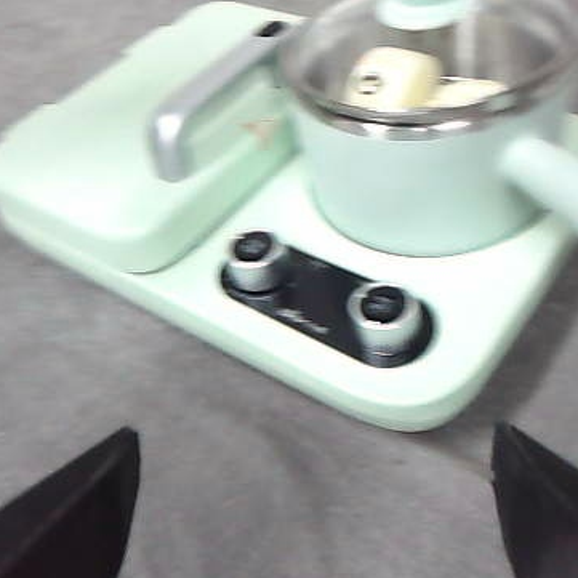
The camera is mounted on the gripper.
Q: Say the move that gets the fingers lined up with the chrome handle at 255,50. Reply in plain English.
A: 3.5 centimeters left and 4.1 centimeters up, then it's aligned.
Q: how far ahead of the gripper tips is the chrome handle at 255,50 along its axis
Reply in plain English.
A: I'd say 36.4 centimeters.
